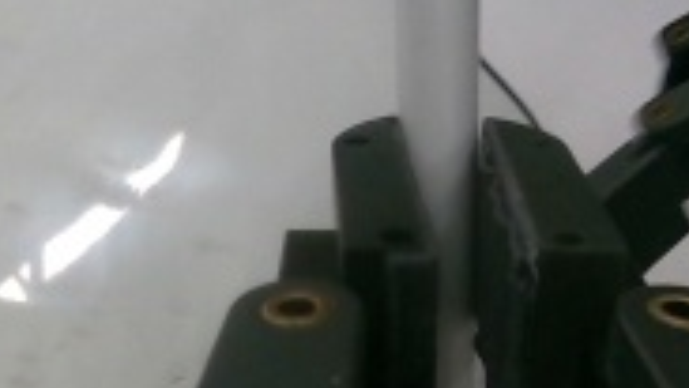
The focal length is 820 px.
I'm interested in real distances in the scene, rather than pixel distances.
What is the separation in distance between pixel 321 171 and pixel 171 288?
0.200 ft

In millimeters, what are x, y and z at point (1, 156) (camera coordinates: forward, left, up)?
(208, 84, 9)

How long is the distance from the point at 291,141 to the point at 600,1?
224 mm

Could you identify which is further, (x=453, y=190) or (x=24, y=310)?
(x=24, y=310)

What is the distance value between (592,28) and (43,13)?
0.259 metres

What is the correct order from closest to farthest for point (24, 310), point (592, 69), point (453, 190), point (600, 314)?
point (600, 314)
point (453, 190)
point (24, 310)
point (592, 69)

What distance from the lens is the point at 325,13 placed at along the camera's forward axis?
0.276 meters

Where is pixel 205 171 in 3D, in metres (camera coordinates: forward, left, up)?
(0.232, 0.038, 0.006)

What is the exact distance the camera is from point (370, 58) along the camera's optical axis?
0.277 metres

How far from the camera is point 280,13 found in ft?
0.877

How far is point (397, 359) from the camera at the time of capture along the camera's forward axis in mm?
84

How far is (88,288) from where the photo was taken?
8.04 inches

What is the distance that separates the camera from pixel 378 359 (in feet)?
0.278

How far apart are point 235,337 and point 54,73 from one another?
0.169m

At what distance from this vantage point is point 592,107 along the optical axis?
1.189 feet

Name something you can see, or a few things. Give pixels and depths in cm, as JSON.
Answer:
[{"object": "white marker", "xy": [434, 43], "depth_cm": 10.9}]

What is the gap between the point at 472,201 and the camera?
112 millimetres

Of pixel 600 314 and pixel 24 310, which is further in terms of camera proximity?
pixel 24 310
